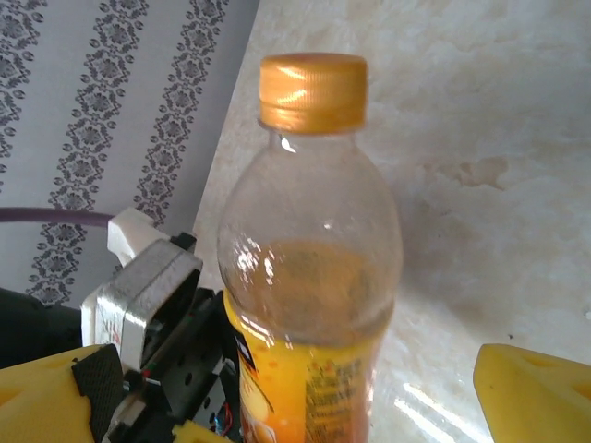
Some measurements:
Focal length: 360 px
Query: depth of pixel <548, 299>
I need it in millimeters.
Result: 248
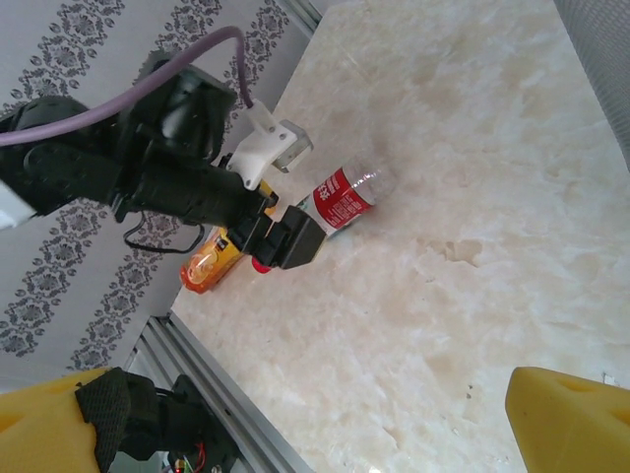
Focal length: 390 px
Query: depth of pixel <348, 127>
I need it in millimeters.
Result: 602
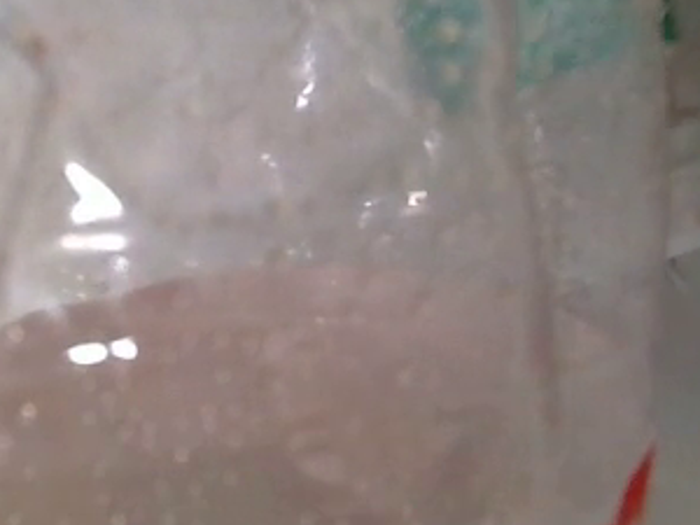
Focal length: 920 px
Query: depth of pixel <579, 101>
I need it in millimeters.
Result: 179
